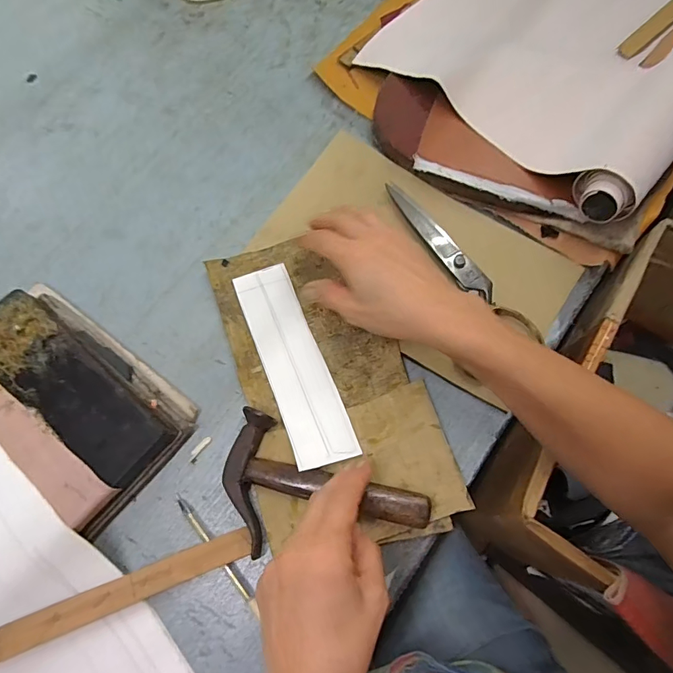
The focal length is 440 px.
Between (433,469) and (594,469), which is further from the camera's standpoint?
(433,469)

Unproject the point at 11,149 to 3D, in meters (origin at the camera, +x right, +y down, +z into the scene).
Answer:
(-0.356, -0.201, 0.508)

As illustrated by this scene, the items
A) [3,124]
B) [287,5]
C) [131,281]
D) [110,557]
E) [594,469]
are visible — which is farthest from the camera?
[287,5]

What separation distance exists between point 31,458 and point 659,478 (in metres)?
0.458

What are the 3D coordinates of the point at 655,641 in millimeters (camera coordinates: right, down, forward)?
(236, 226, 301)

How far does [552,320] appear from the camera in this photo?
421 mm

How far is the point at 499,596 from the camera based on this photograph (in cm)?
45.0

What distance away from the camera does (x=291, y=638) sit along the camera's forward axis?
0.238 m

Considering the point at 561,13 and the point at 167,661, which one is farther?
the point at 561,13

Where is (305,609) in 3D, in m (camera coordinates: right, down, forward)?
(-0.018, 0.159, 0.242)

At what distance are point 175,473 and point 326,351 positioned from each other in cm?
17.2

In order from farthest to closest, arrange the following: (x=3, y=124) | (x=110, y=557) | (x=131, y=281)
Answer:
(x=3, y=124) → (x=131, y=281) → (x=110, y=557)

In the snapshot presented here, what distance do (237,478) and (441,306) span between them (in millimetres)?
213

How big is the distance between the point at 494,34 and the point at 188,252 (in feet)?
1.437

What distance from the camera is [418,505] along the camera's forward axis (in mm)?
334

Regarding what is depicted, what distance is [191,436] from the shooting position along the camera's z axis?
388 mm

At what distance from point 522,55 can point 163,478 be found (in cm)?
60.0

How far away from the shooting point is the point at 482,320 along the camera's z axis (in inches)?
12.31

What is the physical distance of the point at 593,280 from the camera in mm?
434

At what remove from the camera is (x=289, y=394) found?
396 mm

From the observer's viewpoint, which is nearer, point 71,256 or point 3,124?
point 71,256

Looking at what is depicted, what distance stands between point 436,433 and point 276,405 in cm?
14.5

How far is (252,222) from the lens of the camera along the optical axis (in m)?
0.474
